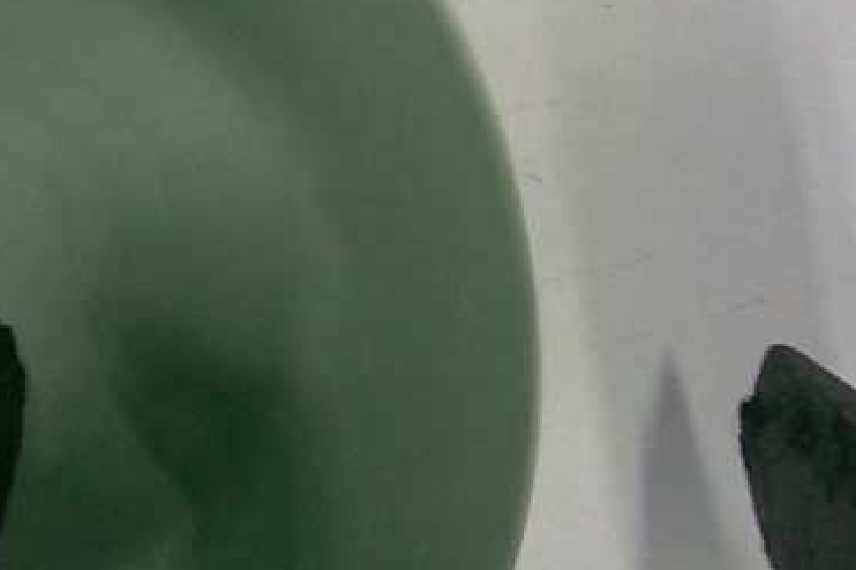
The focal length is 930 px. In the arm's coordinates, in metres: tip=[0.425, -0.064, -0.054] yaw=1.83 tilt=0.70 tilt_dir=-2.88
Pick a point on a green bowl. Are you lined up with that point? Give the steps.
Green bowl: pixel (10, 91)
Where the gripper would land if it went straight down: (384, 361)
Offset right in the image ≈ -0.045 m
Offset up in the image ≈ 0.030 m
Image right, in the arm's axes = (cos(yaw), sin(yaw)) = (cos(1.83), sin(1.83)) = (-0.256, 0.967)
Image up, in the arm's axes = (-sin(yaw), cos(yaw)) = (-0.967, -0.256)
Move = offset right × image right + offset up × image up = -0.045 × (-0.256, 0.967) + 0.030 × (-0.967, -0.256) = (-0.017, -0.051) m
New position = tip + move = (0.425, -0.064) + (-0.017, -0.051) = (0.408, -0.115) m
Distance to move = √((-0.017)² + (-0.051)²) = 0.054 m
Lined up (within 0.02 m)? 0.054 ≥ 0.02, so no
